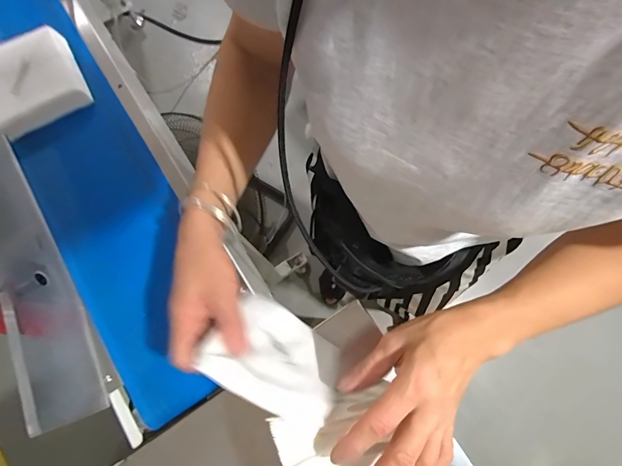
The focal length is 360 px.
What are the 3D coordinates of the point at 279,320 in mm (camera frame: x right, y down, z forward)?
(-33, 93, 387)

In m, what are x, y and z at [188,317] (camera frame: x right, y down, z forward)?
(-0.104, 0.072, 0.317)

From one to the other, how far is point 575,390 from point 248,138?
62.41 inches

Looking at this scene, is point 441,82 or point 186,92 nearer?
point 441,82

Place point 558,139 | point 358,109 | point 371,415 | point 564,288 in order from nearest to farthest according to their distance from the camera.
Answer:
point 558,139 < point 358,109 < point 371,415 < point 564,288

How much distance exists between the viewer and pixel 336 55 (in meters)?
0.210

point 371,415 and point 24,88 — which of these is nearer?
point 371,415

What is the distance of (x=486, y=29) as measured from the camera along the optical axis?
163 mm

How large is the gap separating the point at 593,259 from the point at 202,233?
0.338 meters

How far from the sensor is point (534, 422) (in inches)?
51.51

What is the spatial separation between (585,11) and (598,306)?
24.8cm

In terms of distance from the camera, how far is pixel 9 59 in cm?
48.9

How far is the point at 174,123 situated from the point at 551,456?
1613mm

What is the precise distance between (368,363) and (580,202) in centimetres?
18.9

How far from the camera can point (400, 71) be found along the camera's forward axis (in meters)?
0.200

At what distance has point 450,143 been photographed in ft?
0.710

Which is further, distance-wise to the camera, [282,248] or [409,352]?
[282,248]

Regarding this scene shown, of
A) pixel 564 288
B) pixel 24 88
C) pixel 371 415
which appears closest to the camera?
pixel 371 415

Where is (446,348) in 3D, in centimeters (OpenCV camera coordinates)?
(10.3, 8.8, 27.1)

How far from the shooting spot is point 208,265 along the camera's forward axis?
1.096 ft

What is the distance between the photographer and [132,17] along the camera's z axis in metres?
1.536

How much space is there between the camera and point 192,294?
323 mm

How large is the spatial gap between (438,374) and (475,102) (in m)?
0.187
